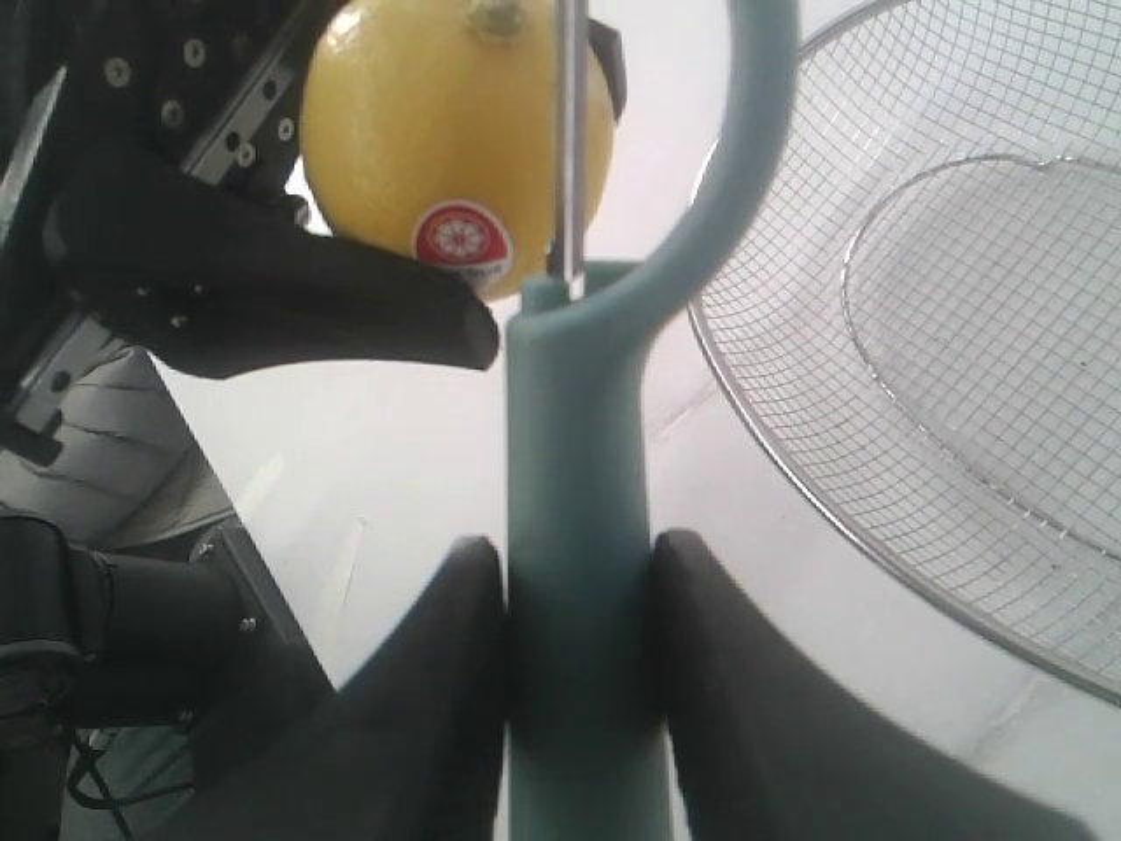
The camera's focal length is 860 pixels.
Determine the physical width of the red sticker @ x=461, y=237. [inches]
approx. 0.7 inches
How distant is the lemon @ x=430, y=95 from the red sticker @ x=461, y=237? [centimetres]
approx. 2.5 centimetres
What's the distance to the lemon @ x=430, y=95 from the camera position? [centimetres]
approx. 14.8 centimetres
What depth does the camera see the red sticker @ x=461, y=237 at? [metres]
approx. 0.156 metres
